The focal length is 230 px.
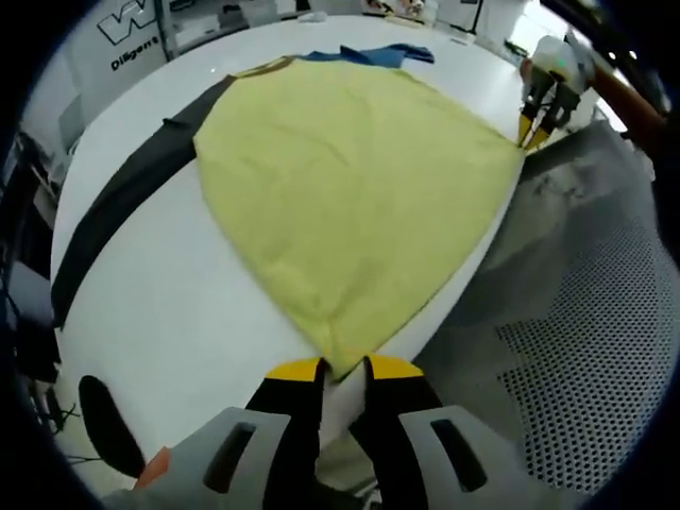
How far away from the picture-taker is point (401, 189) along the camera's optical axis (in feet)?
0.579

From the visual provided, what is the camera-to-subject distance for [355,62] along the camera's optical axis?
0.298 m

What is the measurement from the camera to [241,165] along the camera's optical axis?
175 mm

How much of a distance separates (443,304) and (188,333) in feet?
0.579

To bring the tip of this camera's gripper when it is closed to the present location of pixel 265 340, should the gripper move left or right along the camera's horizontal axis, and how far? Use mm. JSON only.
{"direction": "left", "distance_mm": 46}

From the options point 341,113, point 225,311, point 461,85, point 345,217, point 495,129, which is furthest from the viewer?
point 461,85

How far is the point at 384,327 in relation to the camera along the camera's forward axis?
0.134m

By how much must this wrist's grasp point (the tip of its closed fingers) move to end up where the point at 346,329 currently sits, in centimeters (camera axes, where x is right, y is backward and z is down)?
(0.4, -0.6, -0.5)

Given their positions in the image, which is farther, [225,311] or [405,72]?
[405,72]

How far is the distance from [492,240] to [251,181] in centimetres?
21.5

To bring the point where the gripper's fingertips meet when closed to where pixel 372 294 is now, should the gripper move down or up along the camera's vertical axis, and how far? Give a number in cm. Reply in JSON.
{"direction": "up", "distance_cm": 2.5}

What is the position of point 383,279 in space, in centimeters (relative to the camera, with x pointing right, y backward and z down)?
(2.5, -14.6, 1.7)

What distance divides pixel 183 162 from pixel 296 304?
0.193m

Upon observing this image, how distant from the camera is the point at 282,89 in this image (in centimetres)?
23.4

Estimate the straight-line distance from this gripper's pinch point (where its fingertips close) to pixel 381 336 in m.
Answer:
0.027

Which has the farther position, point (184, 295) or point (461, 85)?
point (461, 85)

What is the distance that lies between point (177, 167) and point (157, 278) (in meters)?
0.121

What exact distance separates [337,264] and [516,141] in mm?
355

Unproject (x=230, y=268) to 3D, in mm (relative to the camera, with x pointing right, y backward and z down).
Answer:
(-79, -141, 10)

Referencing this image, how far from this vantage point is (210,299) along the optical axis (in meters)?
0.131

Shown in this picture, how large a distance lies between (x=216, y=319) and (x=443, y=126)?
0.302m

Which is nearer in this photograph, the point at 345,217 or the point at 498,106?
the point at 345,217

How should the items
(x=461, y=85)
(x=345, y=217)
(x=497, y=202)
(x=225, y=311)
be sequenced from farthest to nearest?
1. (x=461, y=85)
2. (x=497, y=202)
3. (x=345, y=217)
4. (x=225, y=311)

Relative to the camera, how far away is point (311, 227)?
15.6 centimetres

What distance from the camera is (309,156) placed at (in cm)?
18.3

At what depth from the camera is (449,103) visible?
259mm

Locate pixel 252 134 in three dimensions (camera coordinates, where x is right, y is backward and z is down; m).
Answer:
(-0.094, -0.193, -0.122)
